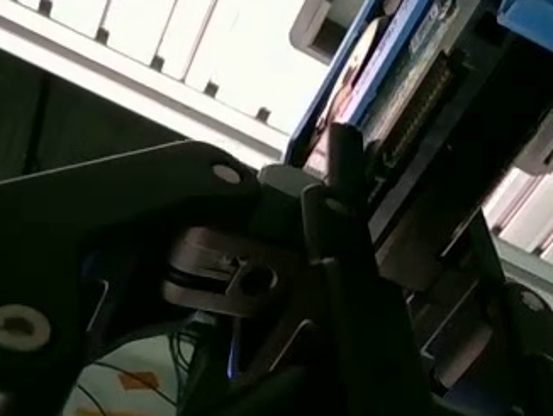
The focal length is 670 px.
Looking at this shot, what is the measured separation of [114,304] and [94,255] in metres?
0.013

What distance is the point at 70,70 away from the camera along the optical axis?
48.5cm

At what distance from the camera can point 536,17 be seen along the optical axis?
0.107 m

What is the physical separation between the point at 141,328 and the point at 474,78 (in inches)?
2.81

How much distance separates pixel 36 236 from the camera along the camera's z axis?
8.6 cm

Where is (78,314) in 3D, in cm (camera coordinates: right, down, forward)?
(-2.2, 1.2, 7.7)

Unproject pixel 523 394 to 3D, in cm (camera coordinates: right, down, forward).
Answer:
(3.7, 2.8, 9.7)

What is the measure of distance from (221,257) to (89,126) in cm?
136.2

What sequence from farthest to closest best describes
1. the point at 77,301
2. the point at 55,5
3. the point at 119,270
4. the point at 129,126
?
the point at 129,126, the point at 55,5, the point at 119,270, the point at 77,301

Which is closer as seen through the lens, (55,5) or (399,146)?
(399,146)

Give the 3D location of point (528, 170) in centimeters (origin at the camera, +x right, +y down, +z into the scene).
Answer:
(17.9, -2.7, 46.3)

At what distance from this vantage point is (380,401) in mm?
78

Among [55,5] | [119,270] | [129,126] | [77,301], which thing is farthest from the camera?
[129,126]

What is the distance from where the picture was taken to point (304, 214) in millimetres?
115

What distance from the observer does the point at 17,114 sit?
141.8cm

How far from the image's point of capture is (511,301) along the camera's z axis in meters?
0.119

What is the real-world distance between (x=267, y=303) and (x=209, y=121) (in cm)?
39.0

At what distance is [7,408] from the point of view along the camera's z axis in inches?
2.69

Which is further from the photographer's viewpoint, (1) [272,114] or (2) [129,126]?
(2) [129,126]

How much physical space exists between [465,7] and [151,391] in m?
1.564

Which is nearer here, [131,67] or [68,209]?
[68,209]

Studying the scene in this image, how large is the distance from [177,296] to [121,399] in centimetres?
160.5

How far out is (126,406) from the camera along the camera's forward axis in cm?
161.9
